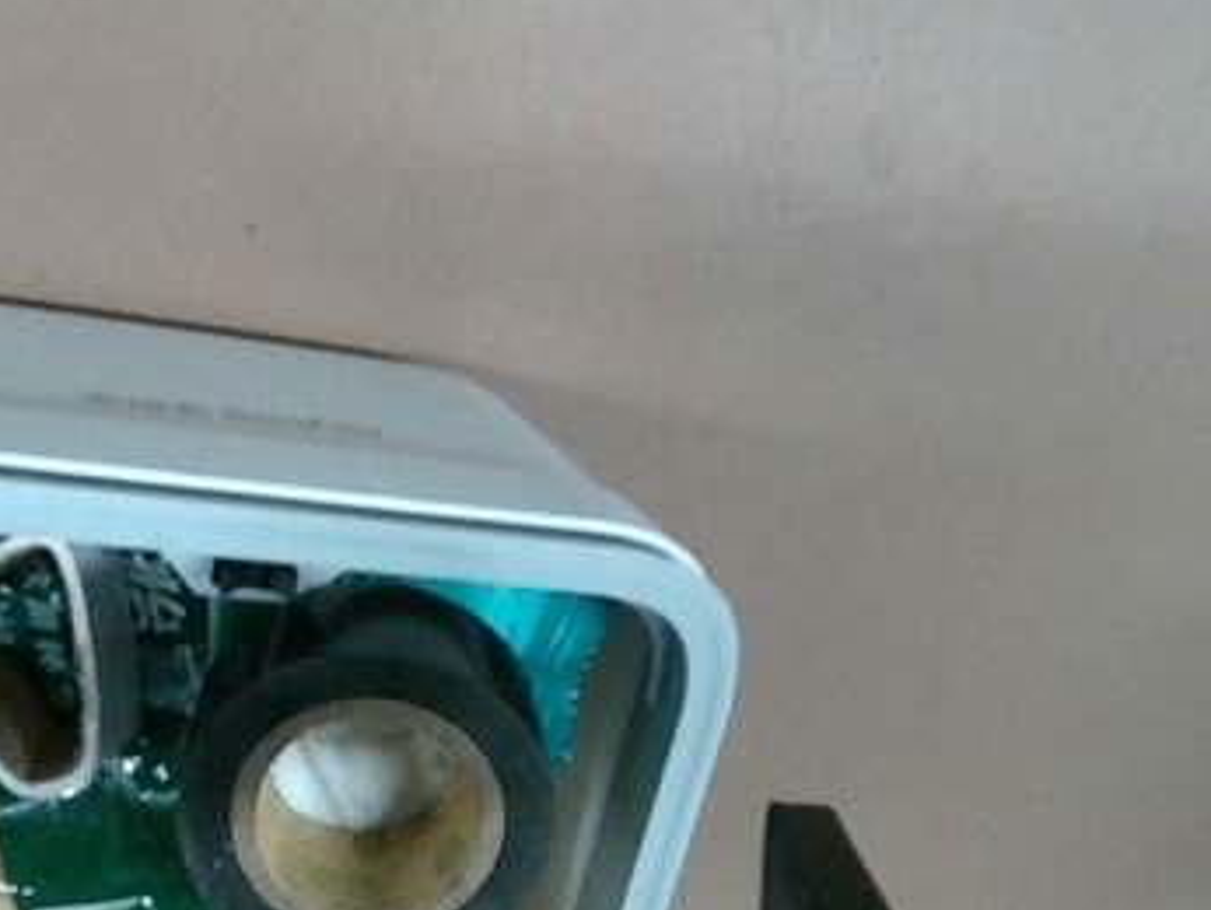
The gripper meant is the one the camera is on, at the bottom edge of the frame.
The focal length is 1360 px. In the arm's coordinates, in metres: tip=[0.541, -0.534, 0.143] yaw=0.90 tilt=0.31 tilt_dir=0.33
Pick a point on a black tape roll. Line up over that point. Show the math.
Black tape roll: pixel (379, 677)
Going straight down, the gripper lands at: (318, 759)
Offset right in the image ≈ 0.007 m
Offset up in the image ≈ 0.017 m
Image right, in the arm's axes = (cos(yaw), sin(yaw)) = (cos(0.90), sin(0.90)) = (0.622, 0.783)
Image up, in the arm's axes = (-sin(yaw), cos(yaw)) = (-0.783, 0.622)
Move = offset right * image right + offset up * image up = 0.007 * (0.622, 0.783) + 0.017 * (-0.783, 0.622) = (-0.009, 0.016) m
Goal = tip + move = (0.541, -0.534) + (-0.009, 0.016) = (0.532, -0.518) m
Distance to move = sqrt((-0.009)^2 + 0.016^2) = 0.018 m
Lined up already (within 0.02 m)? 0.018 < 0.02, so yes
